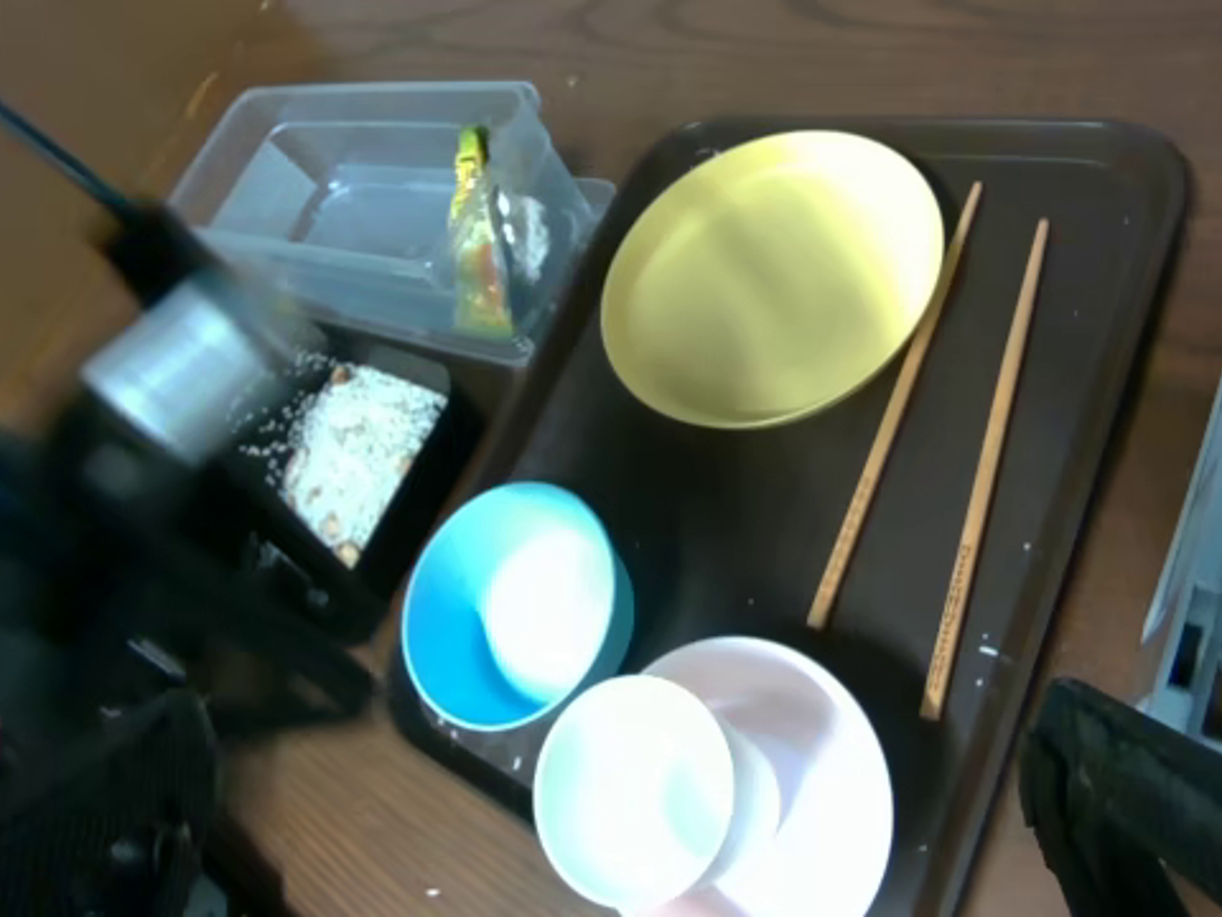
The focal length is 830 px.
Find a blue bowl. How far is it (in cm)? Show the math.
Pixel: (520, 602)
Edge pixels: (407, 664), (611, 548)
Size in the image = sqrt((611 - 407)^2 + (664 - 548)^2) = 235 px
True size ≈ 11.5 cm
Depth = focal length * true size / size in the image = 830 * 11.5 / 235 = 40.6 cm
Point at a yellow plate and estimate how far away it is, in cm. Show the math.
Pixel: (775, 268)
Edge pixels: (613, 361), (934, 200)
Size in the image = sqrt((934 - 613)^2 + (361 - 200)^2) = 359 px
True size ≈ 18.2 cm
Depth = focal length * true size / size in the image = 830 * 18.2 / 359 = 42.1 cm
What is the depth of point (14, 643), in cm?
18.4
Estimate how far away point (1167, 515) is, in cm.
31.6
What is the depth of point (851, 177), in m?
0.44
